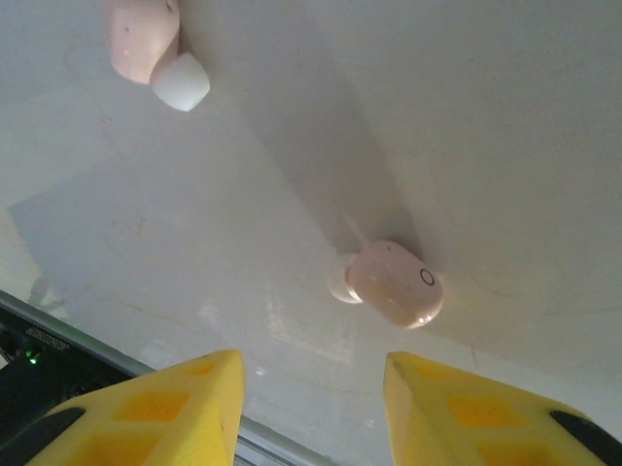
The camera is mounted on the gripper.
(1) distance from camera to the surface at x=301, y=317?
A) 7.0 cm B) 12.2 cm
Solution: B
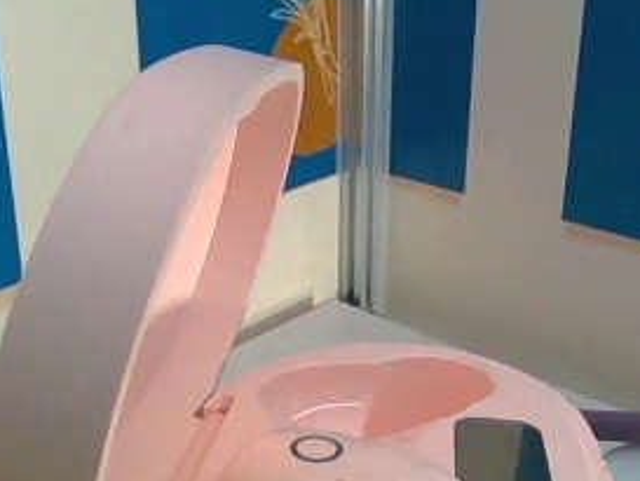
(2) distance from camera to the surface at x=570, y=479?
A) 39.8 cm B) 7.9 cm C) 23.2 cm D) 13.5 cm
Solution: B
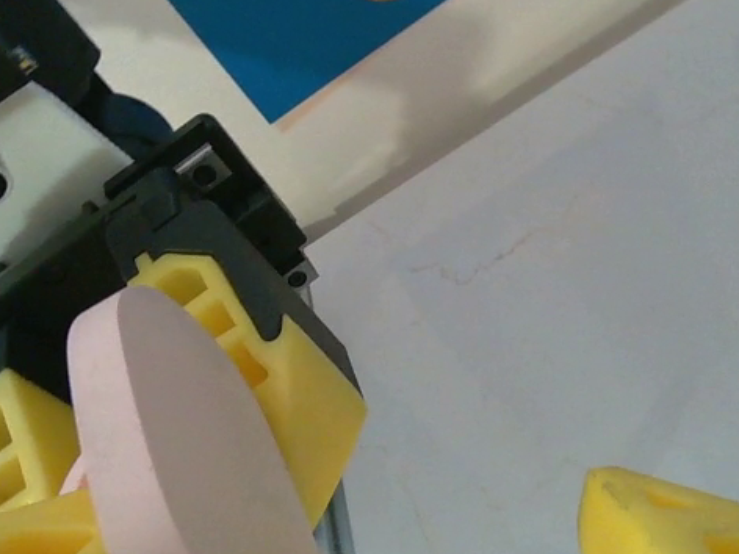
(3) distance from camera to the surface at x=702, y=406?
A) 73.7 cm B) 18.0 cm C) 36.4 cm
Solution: C
